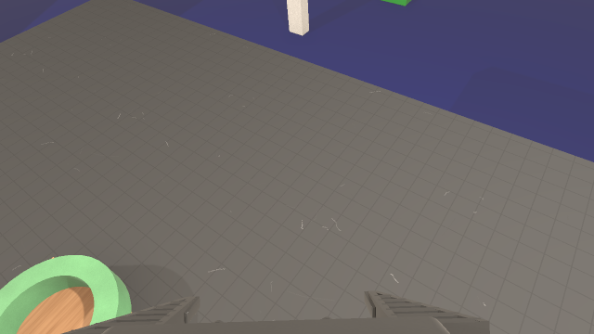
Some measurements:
Camera-wise, pixel <329, 66> or pixel <534, 120>, which is closer?
pixel <534, 120>

Guess how far pixel <432, 152> is from the lens. I need it in m.
0.39

what's the real distance pixel <534, 120> to pixel <392, 52>
I need it in m.
0.64

What's the depth to pixel <491, 162>? I need it in m.
0.37

Please report the distance between the lens and pixel <449, 21>. I need it in m.
1.73

Please report the distance between the lens and pixel <392, 52>. I need it in m.
1.59

